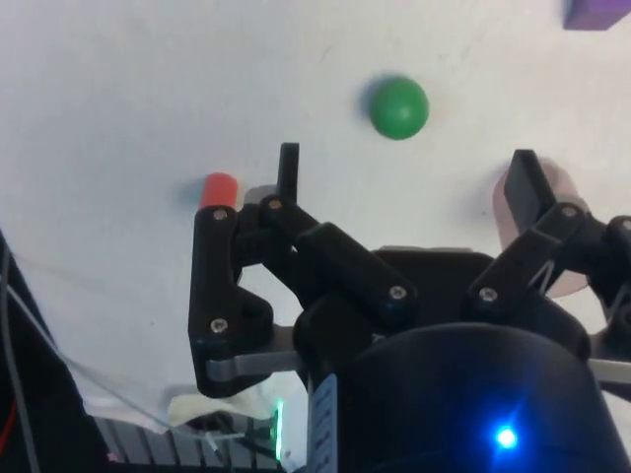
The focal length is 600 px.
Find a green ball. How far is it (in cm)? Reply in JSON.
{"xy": [399, 103], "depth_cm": 41.9}
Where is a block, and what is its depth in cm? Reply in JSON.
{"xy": [579, 19], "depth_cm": 38.7}
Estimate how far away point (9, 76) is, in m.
0.454
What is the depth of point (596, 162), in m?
0.492
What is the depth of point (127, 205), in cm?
54.9
